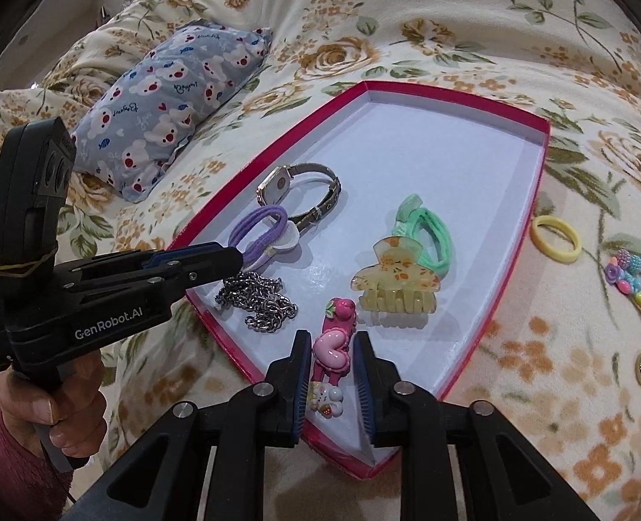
Which lies at the greater depth: the point at 423,130 or the pillow at 171,102?
The pillow at 171,102.
Find the depth of the point at 119,218. I need it in cm. Roughly is fine. Write numbers in words.
Forty-one centimetres.
What's the distance to the point at 536,200 from the camera position? I need it in cm. Roughly is fine. Write numbers in words.
Fourteen centimetres.
Can you measure the point at 406,289 to the pillow at 171,102? I need it in cm. Roughly is fine. Write numbers in words.
Fifty-nine centimetres.
How far back from the lens is the point at 483,160? I need it in cm. Roughly is fine. Write numbers in words.
Seventeen centimetres.
the depth at the point at 424,168? I need it in cm. Roughly is fine. Write numbers in words.
Nineteen centimetres.
Could you check if the point at 406,289 is closer to the camera than 7 centimetres?
No.
